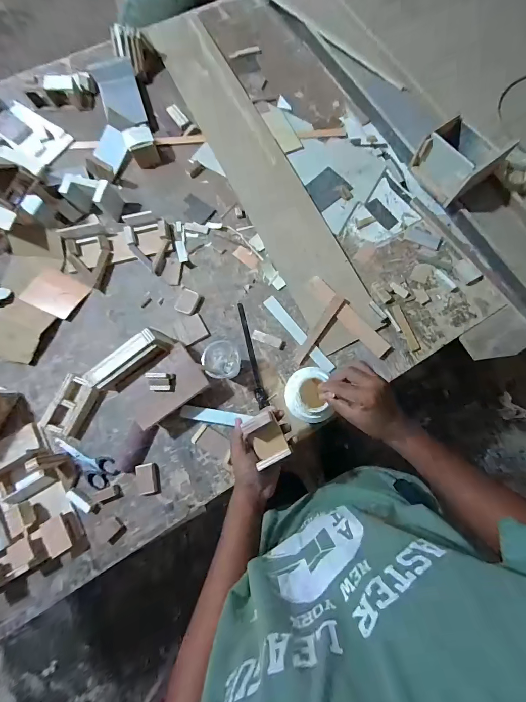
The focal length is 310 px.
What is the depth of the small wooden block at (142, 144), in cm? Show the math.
Opposite edges: (134, 127), (149, 169)
Real size ≈ 11.0 cm
Apparent size = √((149 − 134)² + (169 − 127)²) = 45 px
Depth = focal length × real size ÷ apparent size = 310 × 11.0 ÷ 45 = 75.8 cm
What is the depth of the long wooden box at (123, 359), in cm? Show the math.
Opposite edges: (92, 386), (164, 334)
Real size ≈ 16.8 cm
Apparent size = √((164 − 92)² + (386 − 334)²) = 89 px
Depth = focal length × real size ÷ apparent size = 310 × 16.8 ÷ 89 = 58.5 cm
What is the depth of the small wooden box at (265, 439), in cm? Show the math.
Opposite edges: (256, 414), (276, 463)
Real size ≈ 8.4 cm
Apparent size = √((276 − 256)² + (463 − 414)²) = 53 px
Depth = focal length × real size ÷ apparent size = 310 × 8.4 ÷ 53 = 49.1 cm
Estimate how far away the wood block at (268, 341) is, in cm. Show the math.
Opposite edges: (252, 333), (285, 346)
Real size ≈ 7.9 cm
Apparent size = √((285 − 252)² + (346 − 333)²) = 35 px
Depth = focal length × real size ÷ apparent size = 310 × 7.9 ÷ 35 = 70.0 cm
